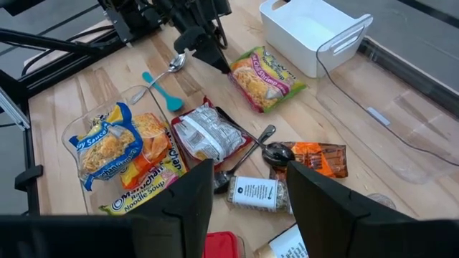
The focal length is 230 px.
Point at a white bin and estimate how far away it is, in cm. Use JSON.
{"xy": [315, 32], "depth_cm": 53.6}
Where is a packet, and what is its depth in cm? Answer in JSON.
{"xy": [267, 77], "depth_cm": 45.6}
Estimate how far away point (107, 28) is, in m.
0.708
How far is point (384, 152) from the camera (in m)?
0.386
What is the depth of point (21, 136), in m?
0.571
